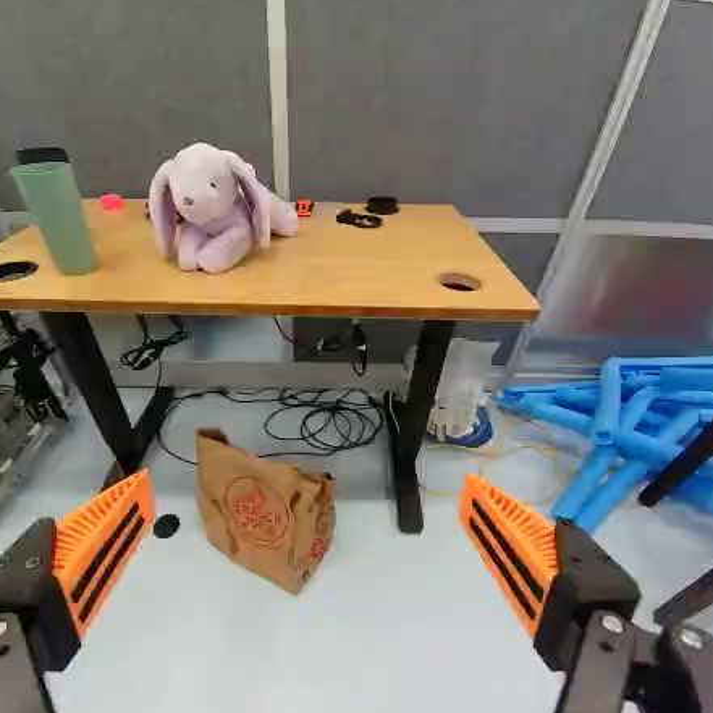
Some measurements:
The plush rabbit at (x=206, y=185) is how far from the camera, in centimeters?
62.0
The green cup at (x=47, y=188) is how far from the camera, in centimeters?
58.6
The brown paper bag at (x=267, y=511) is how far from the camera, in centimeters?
91.4
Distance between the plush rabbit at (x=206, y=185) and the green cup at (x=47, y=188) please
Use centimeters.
23.9
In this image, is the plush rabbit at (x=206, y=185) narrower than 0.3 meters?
yes
